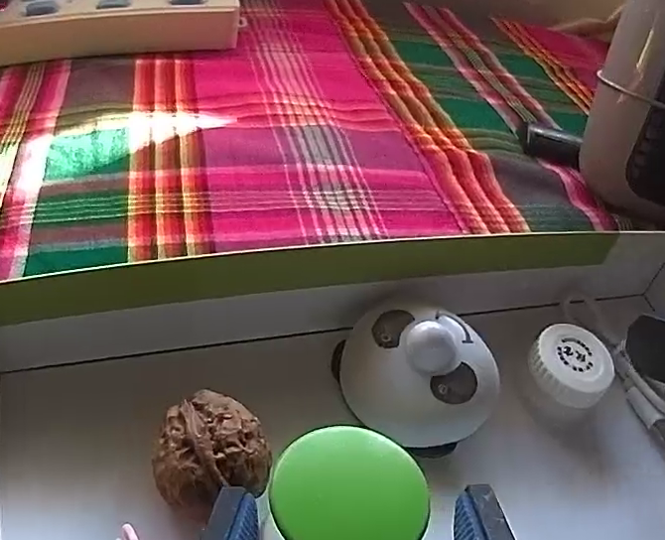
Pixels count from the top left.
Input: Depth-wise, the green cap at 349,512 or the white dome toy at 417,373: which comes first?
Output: the green cap
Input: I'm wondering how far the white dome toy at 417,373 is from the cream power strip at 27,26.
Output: approximately 27.7 cm
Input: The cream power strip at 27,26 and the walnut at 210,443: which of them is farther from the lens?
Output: the cream power strip
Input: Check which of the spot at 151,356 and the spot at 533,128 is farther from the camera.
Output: the spot at 533,128
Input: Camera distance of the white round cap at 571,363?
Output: approximately 16.9 cm
